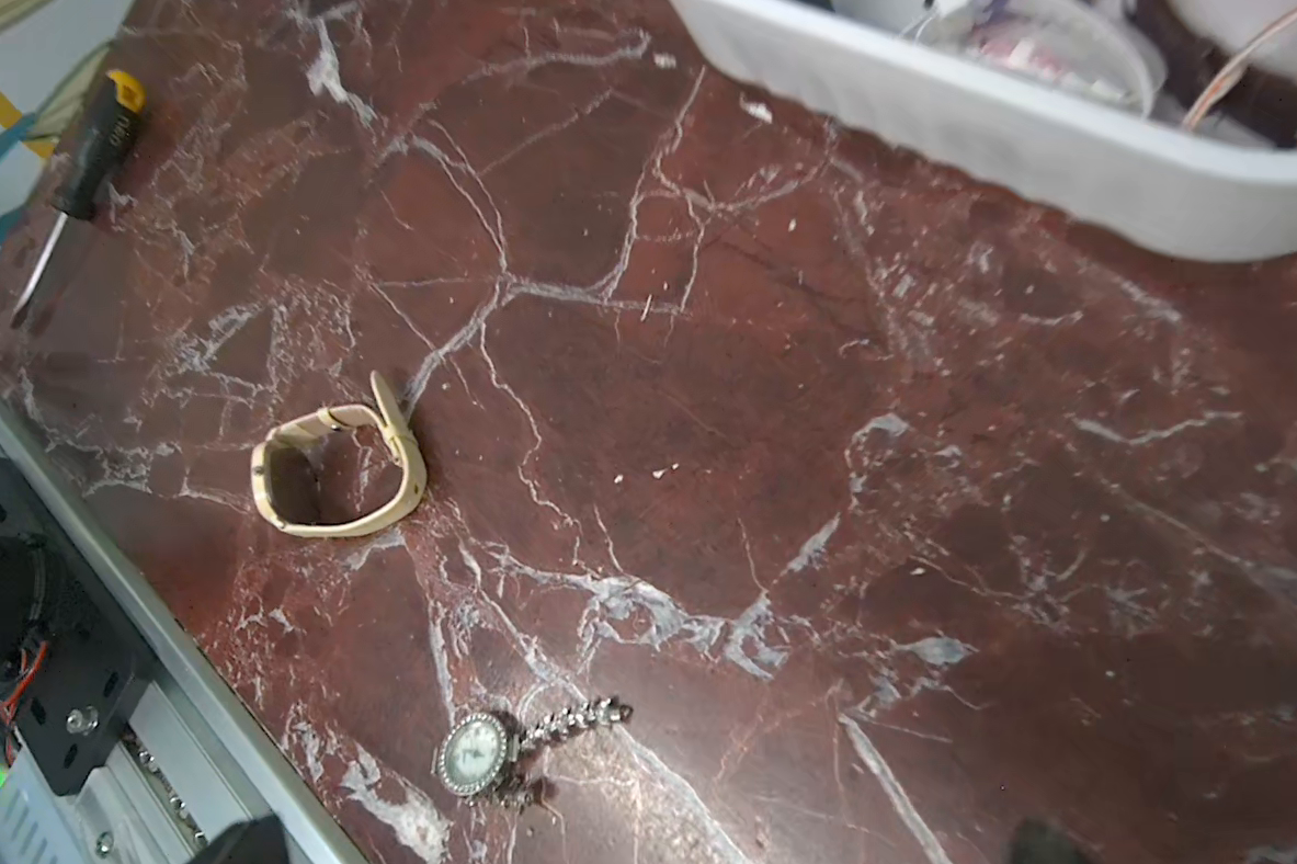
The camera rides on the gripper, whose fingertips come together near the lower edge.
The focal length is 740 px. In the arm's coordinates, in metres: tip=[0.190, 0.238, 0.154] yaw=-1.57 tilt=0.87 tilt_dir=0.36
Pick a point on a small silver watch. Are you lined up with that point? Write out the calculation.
Small silver watch: at (485, 746)
Where the gripper would land if it went straight down: (817, 780)
Error right in the picture: about -0.111 m
Error up in the picture: about 0.007 m
Picture right, in the arm's axes = (cos(yaw), sin(yaw)) = (cos(-1.57), sin(-1.57)) = (0.001, -1.000)
Picture up, in the arm's axes = (-sin(yaw), cos(yaw)) = (1.000, 0.001)
Move = error right * picture right + error up * picture up = -0.111 * (0.001, -1.000) + 0.007 * (1.000, 0.001) = (0.007, 0.111) m
Target = tip + move = (0.190, 0.238) + (0.007, 0.111) = (0.197, 0.349) m
Length of the move = sqrt(0.007^2 + 0.111^2) = 0.111 m
Lined up (within 0.02 m)? 0.111 >= 0.02, so no
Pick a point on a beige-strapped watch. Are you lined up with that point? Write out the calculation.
Beige-strapped watch: at (280, 454)
Where the gripper would land if it went straight down: (817, 780)
Error right in the picture: about -0.212 m
Error up in the picture: about 0.112 m
Picture right, in the arm's axes = (cos(yaw), sin(yaw)) = (cos(-1.57), sin(-1.57)) = (0.001, -1.000)
Picture up, in the arm's axes = (-sin(yaw), cos(yaw)) = (1.000, 0.001)
Move = error right * picture right + error up * picture up = -0.212 * (0.001, -1.000) + 0.112 * (1.000, 0.001) = (0.112, 0.212) m
Target = tip + move = (0.190, 0.238) + (0.112, 0.212) = (0.302, 0.450) m
Length of the move = sqrt(0.112^2 + 0.212^2) = 0.240 m
Lined up (within 0.02 m)? 0.240 >= 0.02, so no
